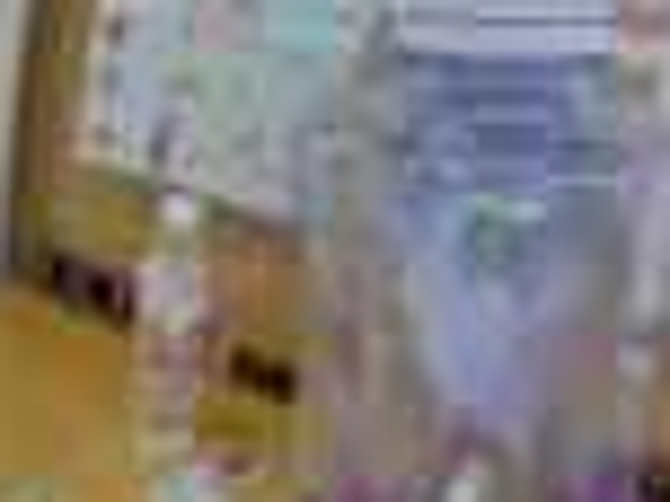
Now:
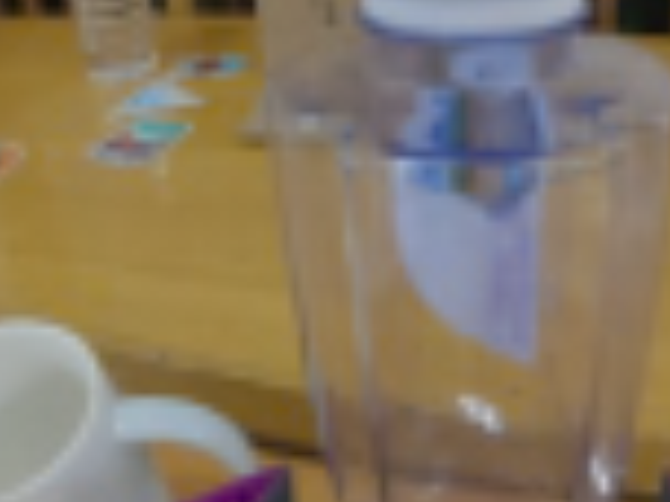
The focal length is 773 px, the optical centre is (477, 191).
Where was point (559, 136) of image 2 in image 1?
moved
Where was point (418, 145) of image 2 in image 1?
moved
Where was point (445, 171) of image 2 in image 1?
moved
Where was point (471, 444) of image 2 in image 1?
moved
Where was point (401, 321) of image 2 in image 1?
moved
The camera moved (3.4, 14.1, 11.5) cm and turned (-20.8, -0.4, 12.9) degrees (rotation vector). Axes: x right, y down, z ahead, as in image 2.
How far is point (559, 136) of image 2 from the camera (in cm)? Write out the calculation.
Same point in image 1: it moved, so can't triangulate
Estimated depth ≈ 9.4 cm
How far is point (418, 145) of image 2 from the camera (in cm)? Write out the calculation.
Same point in image 1: it moved, so can't triangulate
Estimated depth ≈ 9.3 cm
